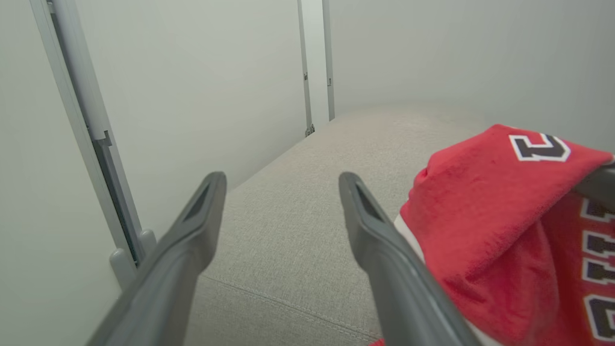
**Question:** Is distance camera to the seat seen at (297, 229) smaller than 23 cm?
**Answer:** no

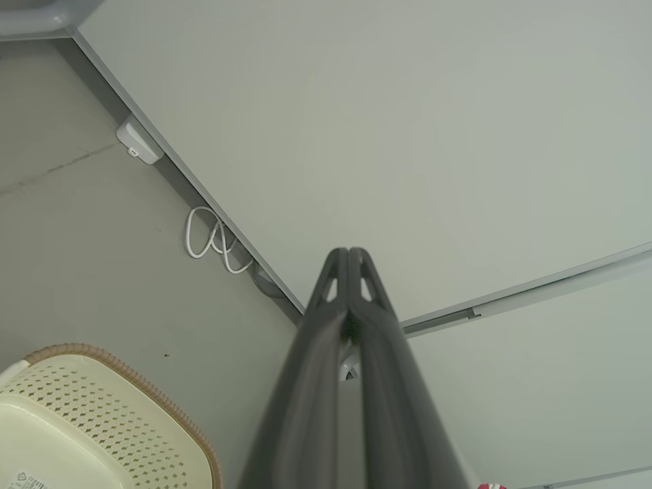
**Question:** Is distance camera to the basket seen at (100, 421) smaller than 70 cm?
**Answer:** yes

